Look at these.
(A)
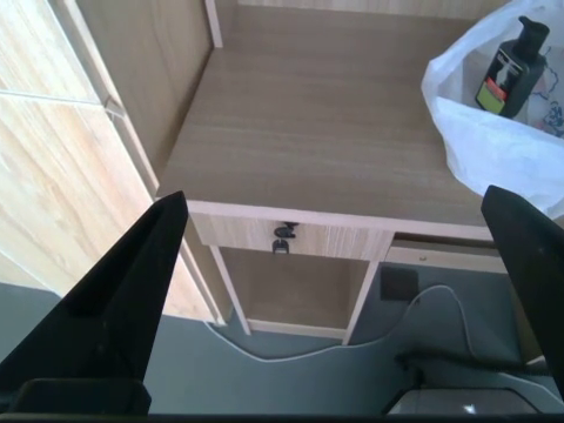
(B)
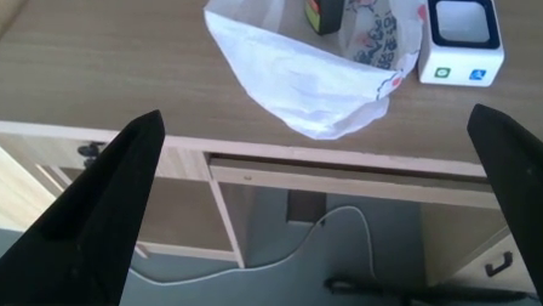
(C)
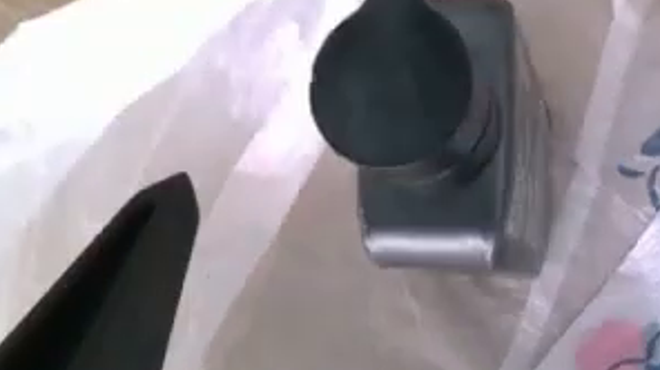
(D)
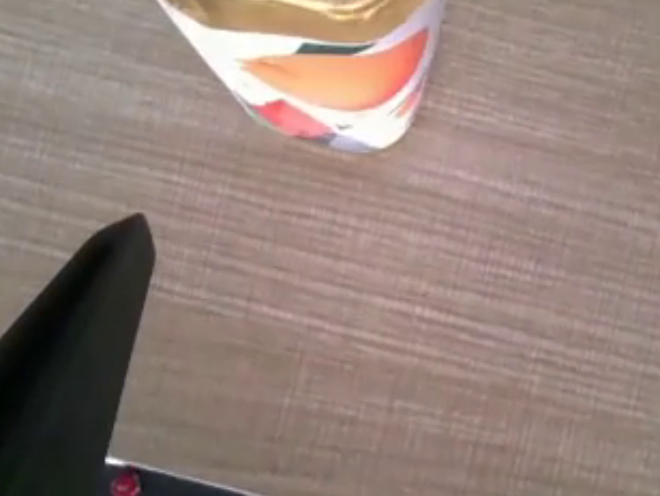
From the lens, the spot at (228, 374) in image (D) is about 9 inches away.
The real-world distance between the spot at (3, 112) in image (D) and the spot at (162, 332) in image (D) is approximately 4 inches.
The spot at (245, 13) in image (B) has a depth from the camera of 21 inches.
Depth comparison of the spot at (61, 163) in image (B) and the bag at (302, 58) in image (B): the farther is the spot at (61, 163) in image (B).
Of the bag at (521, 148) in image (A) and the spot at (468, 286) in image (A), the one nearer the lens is the bag at (521, 148) in image (A).
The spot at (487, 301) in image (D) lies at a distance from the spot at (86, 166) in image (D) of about 6 inches.
